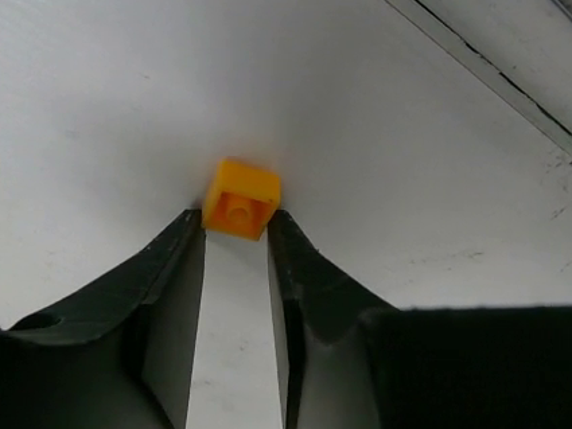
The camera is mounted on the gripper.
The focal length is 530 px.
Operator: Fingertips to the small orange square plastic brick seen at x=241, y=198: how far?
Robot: The small orange square plastic brick seen at x=241, y=198 is 1.7 centimetres away.
